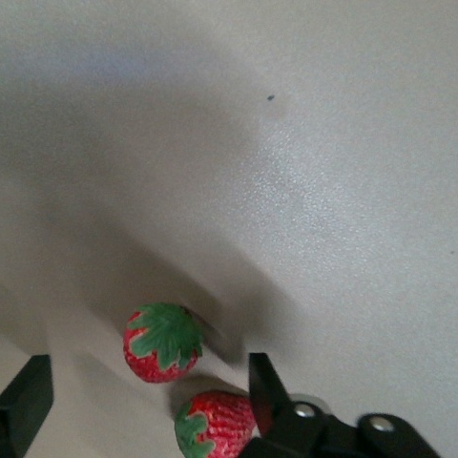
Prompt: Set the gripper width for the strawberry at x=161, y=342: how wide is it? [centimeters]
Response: Roughly 3.1 centimeters

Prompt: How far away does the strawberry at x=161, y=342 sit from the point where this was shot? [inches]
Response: Roughly 5.5 inches

